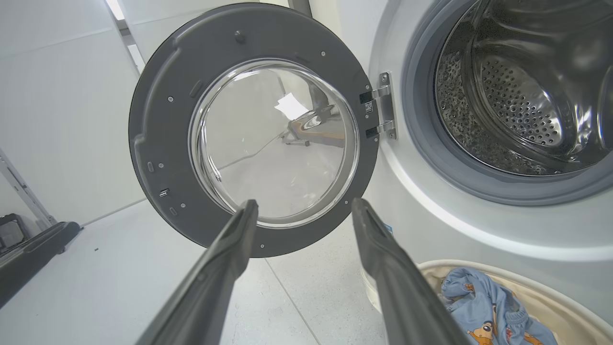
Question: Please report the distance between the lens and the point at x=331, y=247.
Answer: about 899 mm

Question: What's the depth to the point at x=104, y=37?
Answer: about 1562 mm

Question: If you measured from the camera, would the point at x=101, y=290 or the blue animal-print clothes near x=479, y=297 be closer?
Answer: the blue animal-print clothes near x=479, y=297

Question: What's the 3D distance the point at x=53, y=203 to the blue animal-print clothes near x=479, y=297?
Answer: about 2515 mm

